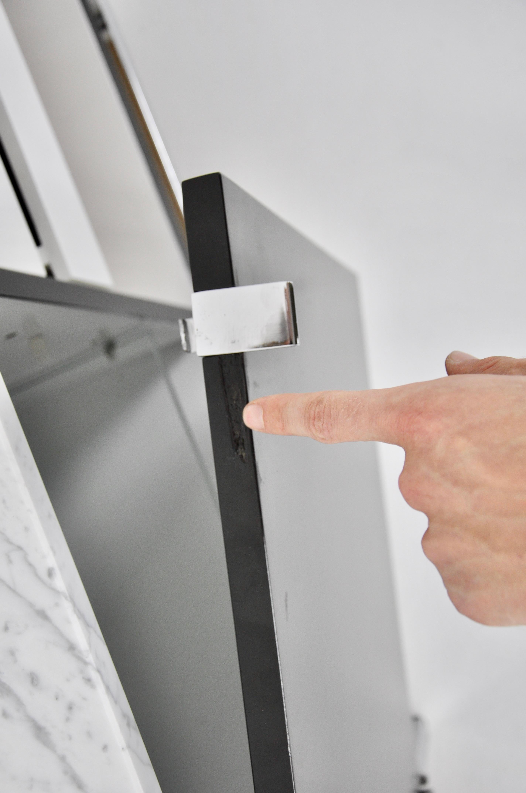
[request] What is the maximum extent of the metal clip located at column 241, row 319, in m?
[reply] It measures roughly 0.054 metres.
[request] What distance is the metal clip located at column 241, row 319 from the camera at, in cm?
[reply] That's 27.1 centimetres.
